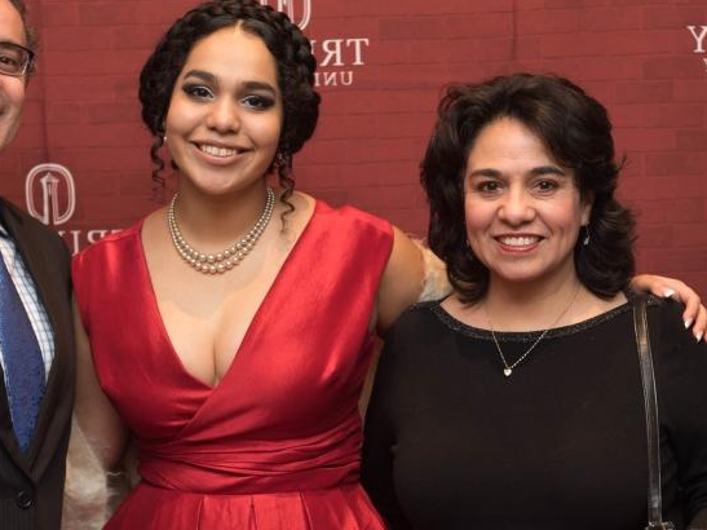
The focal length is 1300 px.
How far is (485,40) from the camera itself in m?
2.57

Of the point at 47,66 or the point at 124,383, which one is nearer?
the point at 124,383

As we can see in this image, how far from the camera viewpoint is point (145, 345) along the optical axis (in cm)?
194

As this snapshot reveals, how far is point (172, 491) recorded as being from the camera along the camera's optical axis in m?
1.94

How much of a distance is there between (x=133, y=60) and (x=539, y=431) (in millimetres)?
1215

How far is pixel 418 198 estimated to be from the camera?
2607 mm

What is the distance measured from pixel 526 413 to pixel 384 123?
92 centimetres

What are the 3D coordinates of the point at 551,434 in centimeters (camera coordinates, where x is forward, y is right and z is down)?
(182, 28, 24)

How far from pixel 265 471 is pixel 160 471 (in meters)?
0.18

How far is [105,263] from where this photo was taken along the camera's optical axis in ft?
6.73

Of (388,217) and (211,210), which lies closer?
(211,210)

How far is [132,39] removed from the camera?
8.49 feet

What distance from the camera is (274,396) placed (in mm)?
1900

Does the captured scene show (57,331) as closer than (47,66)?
Yes

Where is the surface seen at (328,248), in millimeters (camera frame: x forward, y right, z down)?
(2027, -38, -25)

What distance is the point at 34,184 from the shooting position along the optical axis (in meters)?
2.61

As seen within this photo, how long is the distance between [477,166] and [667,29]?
85 centimetres

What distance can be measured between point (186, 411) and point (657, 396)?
68cm

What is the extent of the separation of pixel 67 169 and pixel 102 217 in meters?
0.12

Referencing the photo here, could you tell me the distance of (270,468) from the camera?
191 cm

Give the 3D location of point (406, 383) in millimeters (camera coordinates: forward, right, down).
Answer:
(1969, 80, 180)
